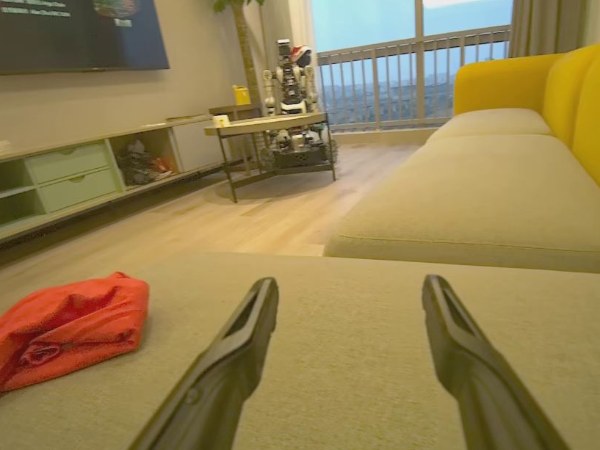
estimated depth of the point at [382, 135]: 347 centimetres
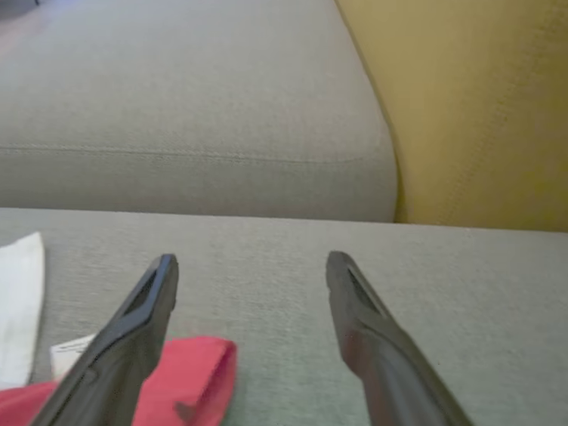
estimated depth of the point at [188, 375]: 18 centimetres
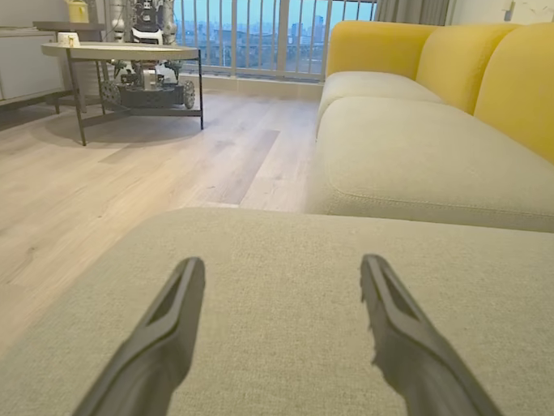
estimated depth of the low table at [122, 54]: 184 centimetres
